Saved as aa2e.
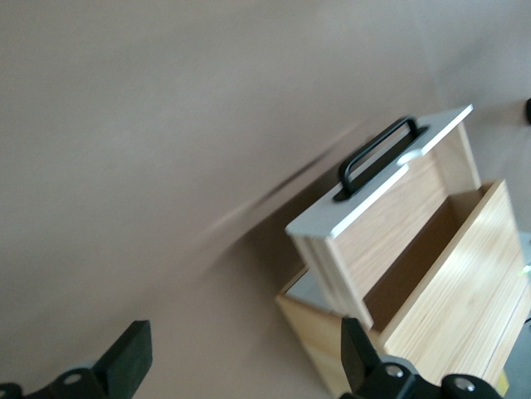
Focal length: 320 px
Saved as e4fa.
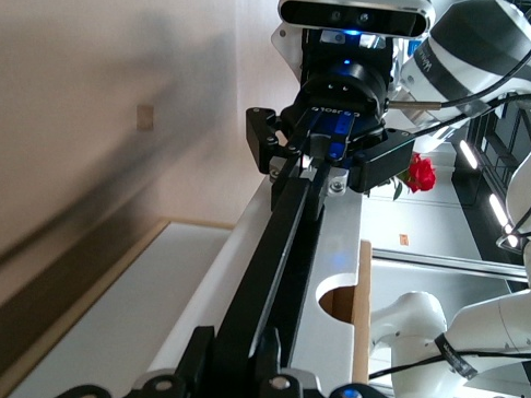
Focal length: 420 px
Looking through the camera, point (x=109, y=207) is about thirty-four centimetres away.
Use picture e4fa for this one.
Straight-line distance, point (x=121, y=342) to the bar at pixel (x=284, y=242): fifteen centimetres.
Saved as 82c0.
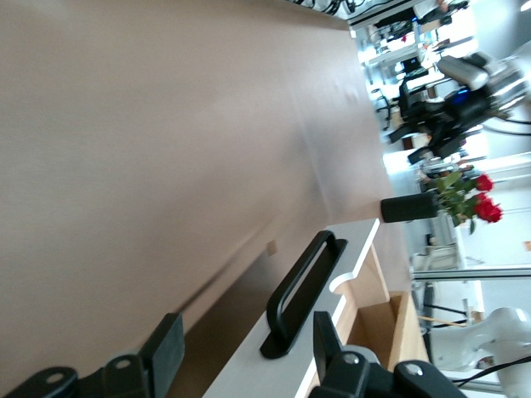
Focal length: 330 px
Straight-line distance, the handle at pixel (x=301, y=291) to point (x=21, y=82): thirty-two centimetres.
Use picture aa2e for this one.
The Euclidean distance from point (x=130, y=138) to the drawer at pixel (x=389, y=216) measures thirty-seven centimetres.
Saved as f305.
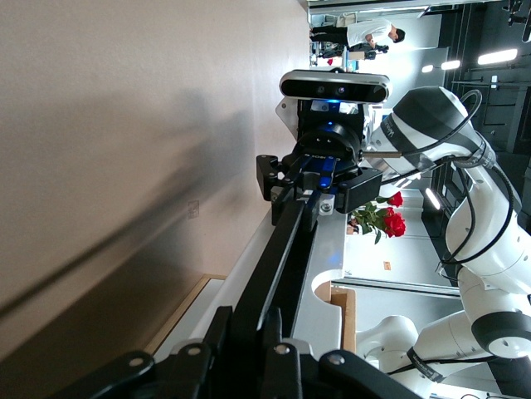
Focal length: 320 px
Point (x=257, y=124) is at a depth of sixty-seven centimetres.
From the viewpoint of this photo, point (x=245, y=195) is sixty-two centimetres away.
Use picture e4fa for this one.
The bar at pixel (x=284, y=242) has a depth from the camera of nineteen centimetres.
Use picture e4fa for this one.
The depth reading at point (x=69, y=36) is twenty-seven centimetres.
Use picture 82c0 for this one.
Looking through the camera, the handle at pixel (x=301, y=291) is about thirty-four centimetres away.
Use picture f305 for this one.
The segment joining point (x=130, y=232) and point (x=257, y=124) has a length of forty-three centimetres.
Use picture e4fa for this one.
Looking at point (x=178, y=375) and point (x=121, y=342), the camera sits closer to point (x=178, y=375).
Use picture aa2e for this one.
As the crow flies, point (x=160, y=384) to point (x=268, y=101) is forty-two centimetres.
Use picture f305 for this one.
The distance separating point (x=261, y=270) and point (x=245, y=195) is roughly forty-six centimetres.
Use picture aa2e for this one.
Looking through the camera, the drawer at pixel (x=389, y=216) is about forty-seven centimetres away.
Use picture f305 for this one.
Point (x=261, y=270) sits seventeen centimetres from the camera.
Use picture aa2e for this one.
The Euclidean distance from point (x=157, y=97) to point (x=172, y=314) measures twenty-eight centimetres.
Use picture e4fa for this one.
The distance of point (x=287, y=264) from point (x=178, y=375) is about ten centimetres.
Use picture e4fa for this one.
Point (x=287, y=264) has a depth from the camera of twenty-two centimetres.
